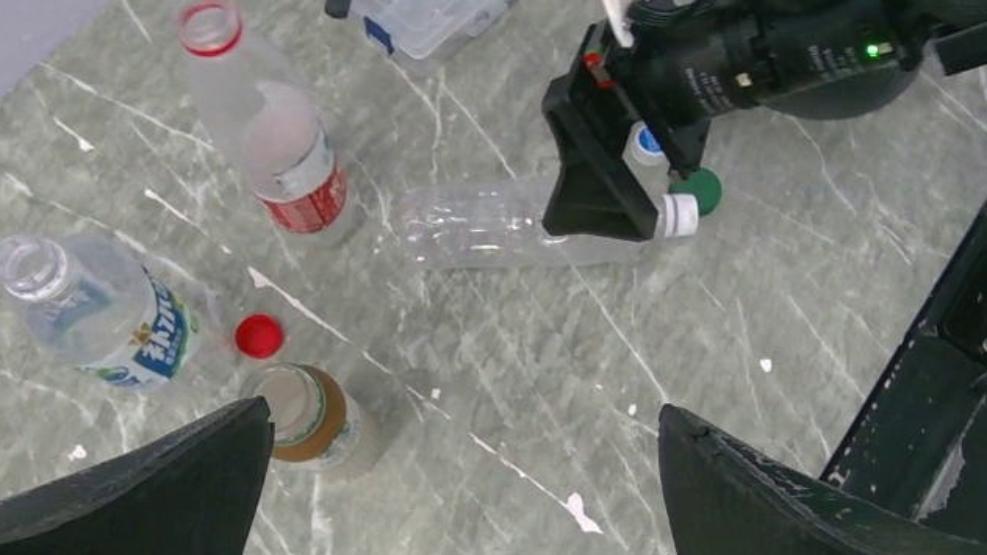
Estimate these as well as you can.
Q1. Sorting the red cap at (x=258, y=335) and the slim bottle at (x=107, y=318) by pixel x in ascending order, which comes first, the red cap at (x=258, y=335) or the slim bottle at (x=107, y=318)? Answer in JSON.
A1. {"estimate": "the slim bottle"}

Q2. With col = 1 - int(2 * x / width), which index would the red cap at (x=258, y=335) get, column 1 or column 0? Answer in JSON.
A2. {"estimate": "column 1"}

